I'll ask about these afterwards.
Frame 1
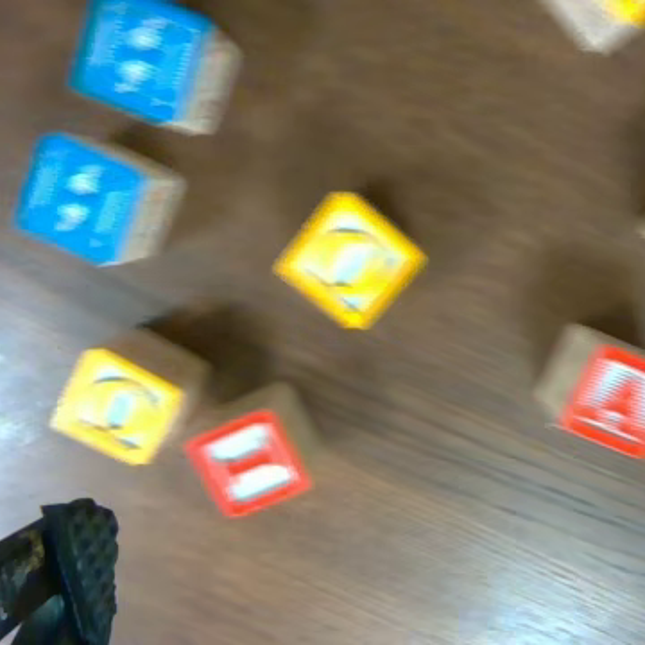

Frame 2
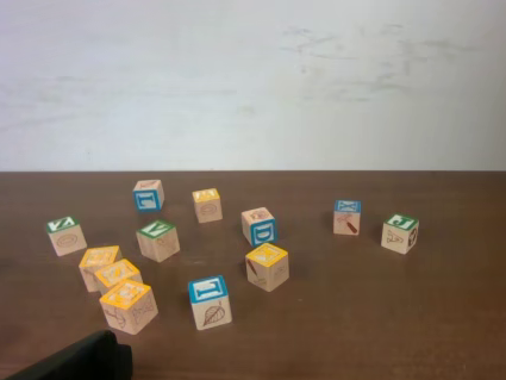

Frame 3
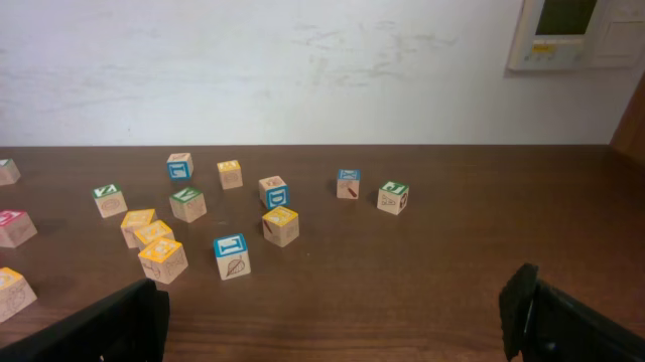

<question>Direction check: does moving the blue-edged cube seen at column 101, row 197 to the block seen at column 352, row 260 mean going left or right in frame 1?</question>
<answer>right</answer>
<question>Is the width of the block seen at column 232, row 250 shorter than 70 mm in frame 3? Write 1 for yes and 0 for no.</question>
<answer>1</answer>
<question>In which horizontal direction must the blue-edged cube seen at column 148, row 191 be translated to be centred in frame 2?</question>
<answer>right</answer>
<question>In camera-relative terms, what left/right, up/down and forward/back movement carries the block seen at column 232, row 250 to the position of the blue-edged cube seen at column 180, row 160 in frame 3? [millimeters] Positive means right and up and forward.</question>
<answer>[-126, 100, 173]</answer>
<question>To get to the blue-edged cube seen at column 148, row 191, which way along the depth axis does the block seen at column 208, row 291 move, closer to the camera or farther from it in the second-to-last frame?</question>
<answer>farther</answer>
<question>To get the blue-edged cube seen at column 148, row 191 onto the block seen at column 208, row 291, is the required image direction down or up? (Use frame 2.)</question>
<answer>down</answer>
